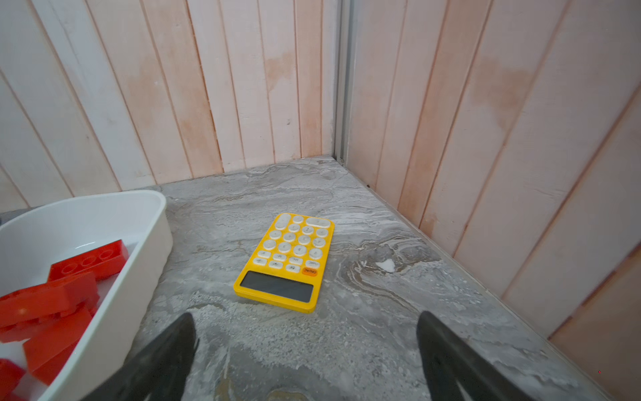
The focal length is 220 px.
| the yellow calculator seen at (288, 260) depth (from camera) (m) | 0.256 |
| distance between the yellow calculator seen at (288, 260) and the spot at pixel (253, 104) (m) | 0.342 |
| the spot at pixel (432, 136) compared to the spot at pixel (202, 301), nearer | spot at pixel (202, 301) |
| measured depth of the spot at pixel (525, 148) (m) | 0.231 |
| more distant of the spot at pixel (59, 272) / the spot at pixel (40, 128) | spot at pixel (40, 128) |
